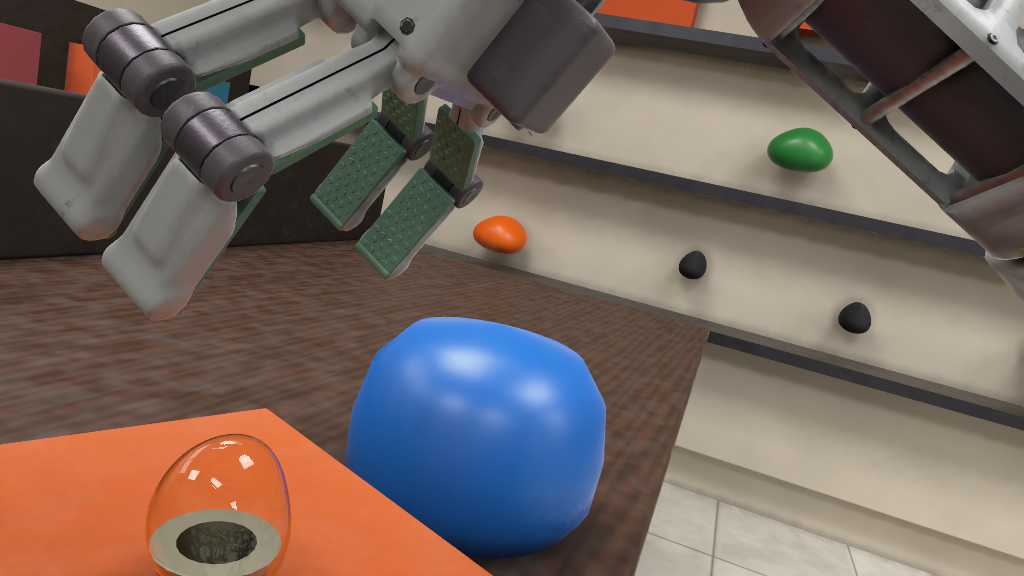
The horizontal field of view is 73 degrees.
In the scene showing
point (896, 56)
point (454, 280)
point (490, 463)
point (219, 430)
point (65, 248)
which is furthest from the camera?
point (454, 280)

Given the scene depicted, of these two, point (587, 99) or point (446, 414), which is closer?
point (446, 414)

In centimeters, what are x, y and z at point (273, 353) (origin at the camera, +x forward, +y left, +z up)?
(109.3, 37.7, -10.4)

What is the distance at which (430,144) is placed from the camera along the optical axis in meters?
0.30

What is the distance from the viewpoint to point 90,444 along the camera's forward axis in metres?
0.40

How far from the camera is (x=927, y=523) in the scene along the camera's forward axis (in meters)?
2.98

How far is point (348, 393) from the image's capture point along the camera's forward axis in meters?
1.00

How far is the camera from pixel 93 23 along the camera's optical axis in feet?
0.53

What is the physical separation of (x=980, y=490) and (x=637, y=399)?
2458 millimetres

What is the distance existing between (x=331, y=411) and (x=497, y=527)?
1.206 ft

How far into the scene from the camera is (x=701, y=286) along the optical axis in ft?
10.45

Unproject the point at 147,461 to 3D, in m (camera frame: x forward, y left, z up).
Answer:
(0.395, 0.208, -0.099)

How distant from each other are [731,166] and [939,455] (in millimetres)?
1517

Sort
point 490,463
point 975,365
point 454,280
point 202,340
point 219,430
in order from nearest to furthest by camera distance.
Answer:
point 219,430, point 490,463, point 202,340, point 454,280, point 975,365

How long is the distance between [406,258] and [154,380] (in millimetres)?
745

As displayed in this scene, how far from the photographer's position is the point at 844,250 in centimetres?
298.2

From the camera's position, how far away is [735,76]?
3.05 m

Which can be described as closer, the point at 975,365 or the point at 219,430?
the point at 219,430

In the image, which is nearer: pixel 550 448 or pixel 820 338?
pixel 550 448

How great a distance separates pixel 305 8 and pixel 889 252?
3.20 meters

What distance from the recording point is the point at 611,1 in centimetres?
308.5

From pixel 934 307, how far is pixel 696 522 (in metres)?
1.37

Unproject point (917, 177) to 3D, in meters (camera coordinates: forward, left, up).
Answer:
(0.372, -0.218, 0.059)
